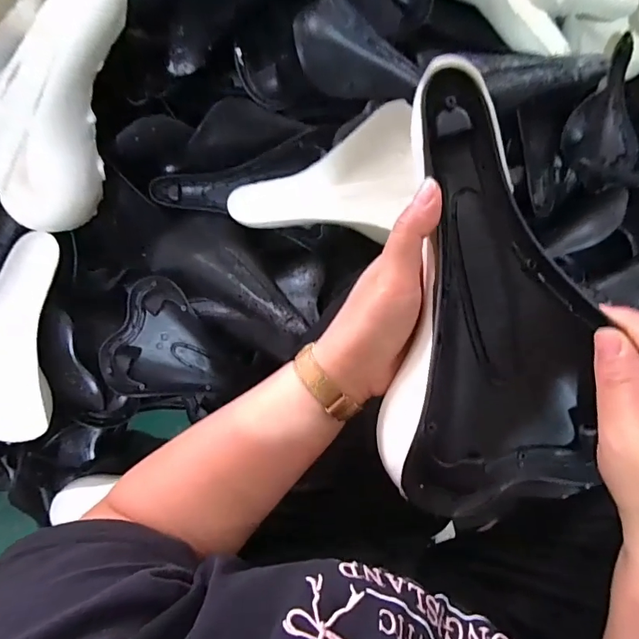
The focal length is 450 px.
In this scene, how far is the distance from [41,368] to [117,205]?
0.225 meters

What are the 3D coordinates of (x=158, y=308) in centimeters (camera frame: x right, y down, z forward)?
(-20.5, -1.0, 59.1)

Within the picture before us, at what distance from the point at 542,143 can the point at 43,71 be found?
65.9 cm

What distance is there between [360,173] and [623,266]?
492mm

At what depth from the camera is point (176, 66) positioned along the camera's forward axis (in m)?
0.527

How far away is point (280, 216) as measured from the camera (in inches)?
22.95

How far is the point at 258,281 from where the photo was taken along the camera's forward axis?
0.579 m

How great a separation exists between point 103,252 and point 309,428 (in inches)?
17.43

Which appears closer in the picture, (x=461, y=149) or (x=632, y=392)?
(x=632, y=392)

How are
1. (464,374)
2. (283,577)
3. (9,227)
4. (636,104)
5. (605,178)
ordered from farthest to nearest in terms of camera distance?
(636,104) > (605,178) > (9,227) > (464,374) > (283,577)

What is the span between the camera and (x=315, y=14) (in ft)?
1.891

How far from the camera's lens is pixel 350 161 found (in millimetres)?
569

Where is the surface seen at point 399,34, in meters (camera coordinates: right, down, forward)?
(0.104, -0.361, 0.631)

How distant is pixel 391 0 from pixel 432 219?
0.481 m

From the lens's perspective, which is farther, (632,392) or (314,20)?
(314,20)

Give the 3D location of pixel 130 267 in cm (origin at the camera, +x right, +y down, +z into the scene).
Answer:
(-25.5, -6.6, 63.6)

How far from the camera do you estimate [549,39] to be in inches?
26.25

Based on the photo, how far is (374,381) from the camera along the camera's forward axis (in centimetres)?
29.0

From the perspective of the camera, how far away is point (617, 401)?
232 mm

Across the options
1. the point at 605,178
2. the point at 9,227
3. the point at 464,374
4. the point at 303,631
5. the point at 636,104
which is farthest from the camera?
the point at 636,104

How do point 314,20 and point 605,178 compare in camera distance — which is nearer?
point 314,20

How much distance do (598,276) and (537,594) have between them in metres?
0.589

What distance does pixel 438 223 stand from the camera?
269 mm
